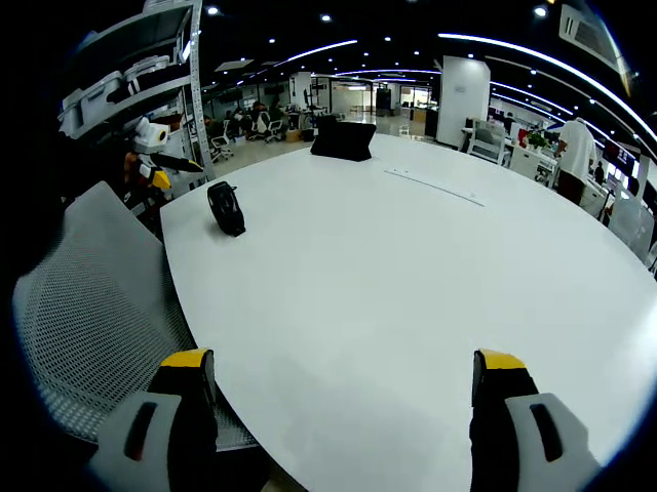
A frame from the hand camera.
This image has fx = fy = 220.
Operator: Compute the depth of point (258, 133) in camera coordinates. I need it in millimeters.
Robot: approximately 4384 mm
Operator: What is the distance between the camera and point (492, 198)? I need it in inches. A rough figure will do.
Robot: approximately 19 in
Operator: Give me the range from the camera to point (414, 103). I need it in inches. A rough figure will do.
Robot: approximately 188 in
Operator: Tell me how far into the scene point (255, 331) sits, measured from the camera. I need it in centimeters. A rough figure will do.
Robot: approximately 22 cm
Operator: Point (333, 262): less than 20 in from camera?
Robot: yes
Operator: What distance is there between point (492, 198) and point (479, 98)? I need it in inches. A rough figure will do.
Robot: approximately 194 in
